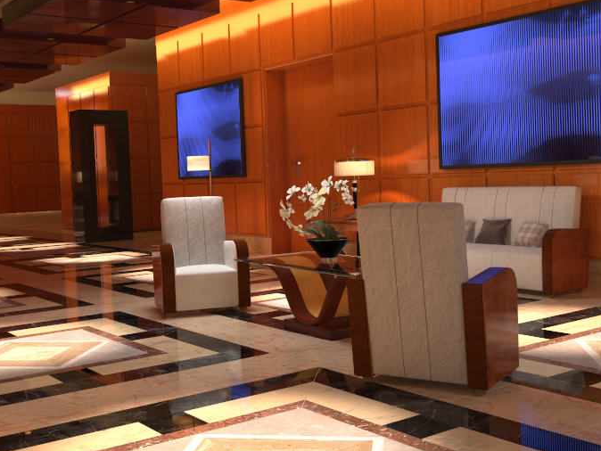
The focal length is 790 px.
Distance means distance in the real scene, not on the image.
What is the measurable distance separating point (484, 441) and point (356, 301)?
1111mm

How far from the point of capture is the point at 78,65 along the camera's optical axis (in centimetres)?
2028

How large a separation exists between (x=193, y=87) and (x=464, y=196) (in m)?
6.14

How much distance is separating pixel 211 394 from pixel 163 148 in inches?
395

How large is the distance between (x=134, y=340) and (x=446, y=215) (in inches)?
106

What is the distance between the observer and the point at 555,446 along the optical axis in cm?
319

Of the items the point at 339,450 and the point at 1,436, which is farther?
the point at 1,436

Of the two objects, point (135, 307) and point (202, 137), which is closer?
point (135, 307)

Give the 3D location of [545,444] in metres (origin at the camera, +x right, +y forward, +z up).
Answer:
(0.99, 3.23, -0.88)

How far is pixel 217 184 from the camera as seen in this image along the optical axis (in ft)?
40.5

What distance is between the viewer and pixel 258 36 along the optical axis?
11.2 meters

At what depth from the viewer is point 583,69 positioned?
7111 millimetres

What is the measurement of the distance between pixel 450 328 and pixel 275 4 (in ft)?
25.8

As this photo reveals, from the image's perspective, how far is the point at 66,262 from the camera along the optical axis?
11.2 m

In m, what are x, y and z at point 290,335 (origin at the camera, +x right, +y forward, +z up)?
(-0.07, 5.56, -0.77)

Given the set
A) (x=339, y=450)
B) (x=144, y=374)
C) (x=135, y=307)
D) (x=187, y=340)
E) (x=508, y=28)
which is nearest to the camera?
(x=339, y=450)

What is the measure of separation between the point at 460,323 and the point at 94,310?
4001 millimetres

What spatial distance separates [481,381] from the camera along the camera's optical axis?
153 inches

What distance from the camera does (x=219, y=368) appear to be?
15.3ft

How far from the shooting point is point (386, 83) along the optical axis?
920 centimetres

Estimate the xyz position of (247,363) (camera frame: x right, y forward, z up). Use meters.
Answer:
(-0.32, 4.78, -0.83)

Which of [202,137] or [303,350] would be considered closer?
[303,350]

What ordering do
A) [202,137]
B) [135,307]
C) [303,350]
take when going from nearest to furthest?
[303,350] → [135,307] → [202,137]
